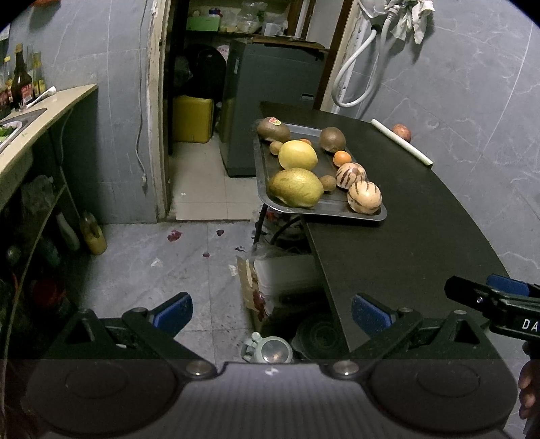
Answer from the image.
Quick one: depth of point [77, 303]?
82.2 cm from the camera.
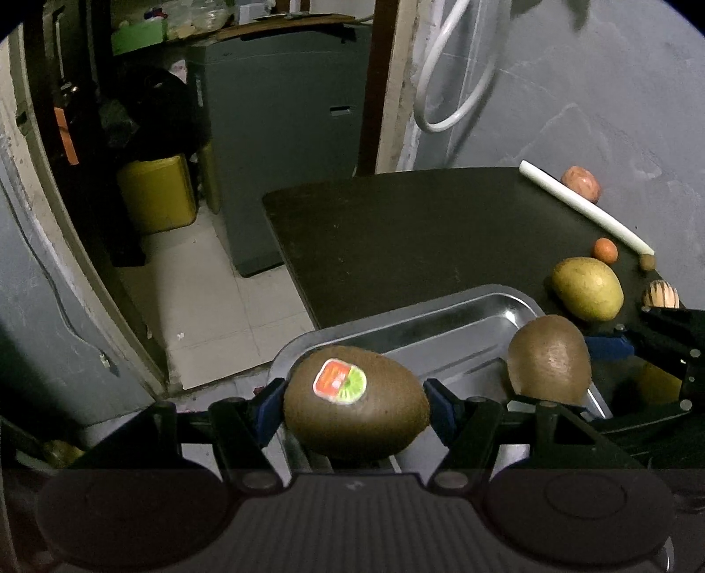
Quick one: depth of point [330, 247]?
26.5 cm from the camera.
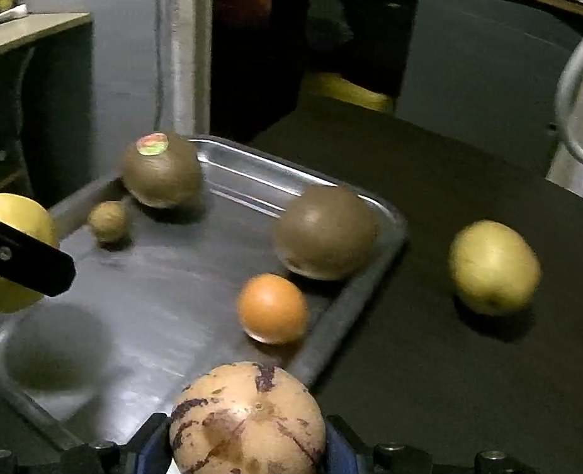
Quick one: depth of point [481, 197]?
39.6 cm from the camera.
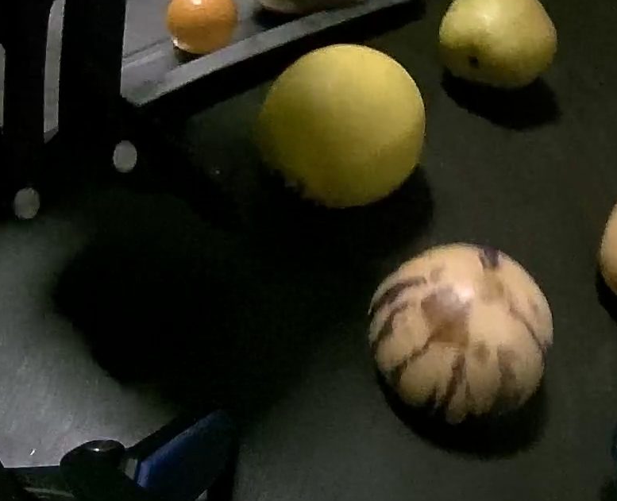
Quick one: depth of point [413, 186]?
22.9 cm from the camera.
